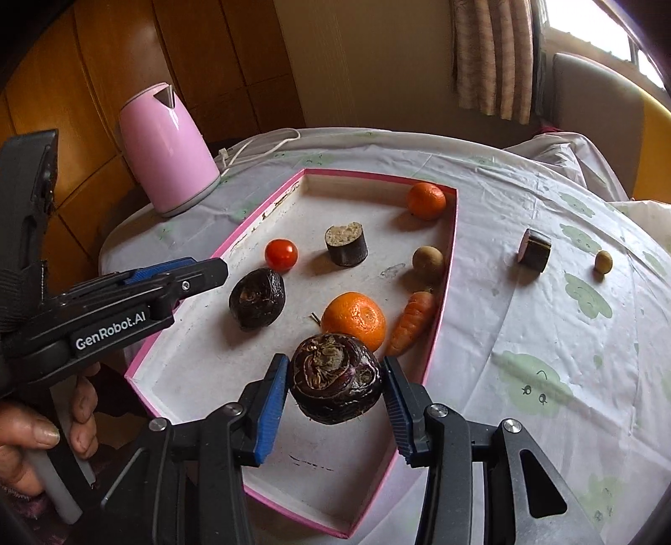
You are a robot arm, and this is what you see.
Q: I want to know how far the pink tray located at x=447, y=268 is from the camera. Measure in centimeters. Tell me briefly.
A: The depth of the pink tray located at x=447, y=268 is 17.2 cm.
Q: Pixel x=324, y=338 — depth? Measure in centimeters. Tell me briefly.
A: The estimated depth of pixel x=324, y=338 from the camera is 11.5 cm.
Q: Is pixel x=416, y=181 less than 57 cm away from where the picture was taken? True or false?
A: True.
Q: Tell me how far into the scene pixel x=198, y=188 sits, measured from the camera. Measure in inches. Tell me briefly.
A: Measured from the camera, pixel x=198, y=188 is 14.7 in away.
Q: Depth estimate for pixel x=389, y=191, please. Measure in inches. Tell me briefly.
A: Pixel x=389, y=191 lies at roughly 10.5 in from the camera.
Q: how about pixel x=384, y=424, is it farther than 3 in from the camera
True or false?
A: True.
